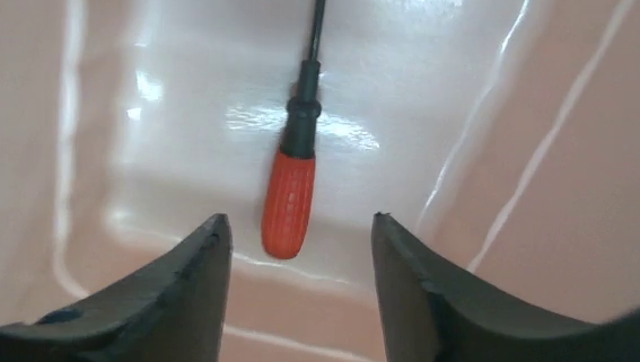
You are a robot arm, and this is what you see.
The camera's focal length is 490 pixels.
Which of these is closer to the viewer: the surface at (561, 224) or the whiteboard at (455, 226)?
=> can't see any whiteboard
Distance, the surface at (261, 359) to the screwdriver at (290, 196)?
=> 7.7 centimeters
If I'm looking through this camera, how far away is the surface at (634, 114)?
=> 15.5 centimeters
